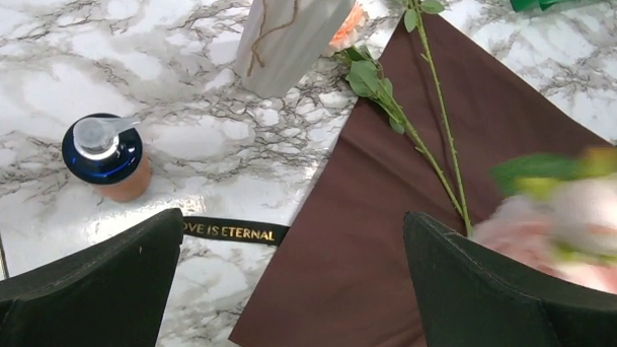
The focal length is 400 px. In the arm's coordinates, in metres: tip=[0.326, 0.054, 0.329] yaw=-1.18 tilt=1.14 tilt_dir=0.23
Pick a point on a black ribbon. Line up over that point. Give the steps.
Black ribbon: at (209, 228)
Where the gripper would land: (213, 248)
Offset right in the picture ≈ -0.006 m
Offset up in the picture ≈ 0.021 m
Picture right, in the arm's axes = (cos(yaw), sin(yaw)) = (cos(-1.18), sin(-1.18)) = (0.381, -0.925)
Picture up, in the arm's axes = (-sin(yaw), cos(yaw)) = (0.925, 0.381)
Move = offset right × picture right + offset up × picture up = -0.006 × (0.381, -0.925) + 0.021 × (0.925, 0.381) = (0.017, 0.014) m
Target = tip + move = (0.326, 0.054) + (0.017, 0.014) = (0.343, 0.068) m
Distance to move = √(0.017² + 0.014²) = 0.022 m
Lined up to begin with (within 0.02 m)? 0.022 ≥ 0.02, so no
